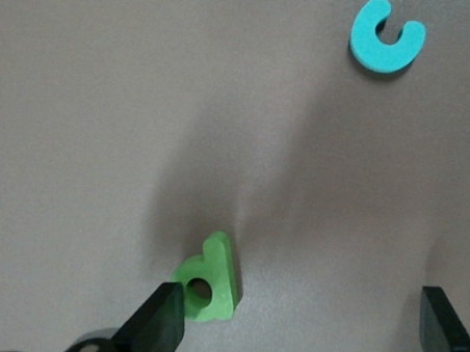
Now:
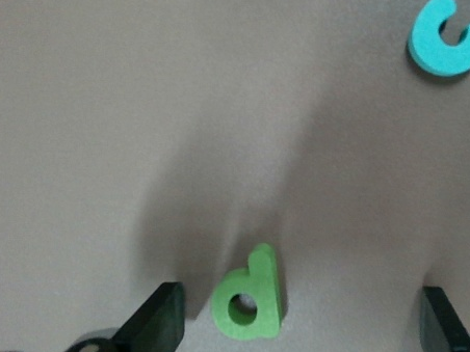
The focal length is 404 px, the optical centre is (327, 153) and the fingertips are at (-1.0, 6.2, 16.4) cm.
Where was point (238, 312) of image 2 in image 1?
[195, 296]
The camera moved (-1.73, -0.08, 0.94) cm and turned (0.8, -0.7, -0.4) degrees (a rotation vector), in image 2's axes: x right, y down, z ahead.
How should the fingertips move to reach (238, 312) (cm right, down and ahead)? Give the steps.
In image 1: (195, 296)
Lens distortion: small
Without the rotation = (195, 296) rotated by (-0.8, 0.7, 0.4) degrees = (199, 301)
Shift in x = 199 − 238 = -39 px
Pixels from centre = 199 − 327 = -128 px
Depth = (focal length × move right − pixels from centre × move ahead) / shift = (404 × (-1.73) − (-128) × 0.94) / (-39) = (-698.92 − (-120.32)) / (-39) = -578.6 / (-39) = 14.8 cm
Right of the camera = (x − centre x) × depth / focal length = (238 − 327) × 14.8 / 404 = -3.3 cm
Down from the camera = (y − centre y) × depth / focal length = (312 − 153) × 14.8 / 404 = 5.8 cm
Offset = (right, down, depth) − fingertips = (-3.3, 5.8, 14.8) − (-1.0, 6.2, 16.4) = (-2.3, -0.4, -1.6) cm
Between the fingers? maybe
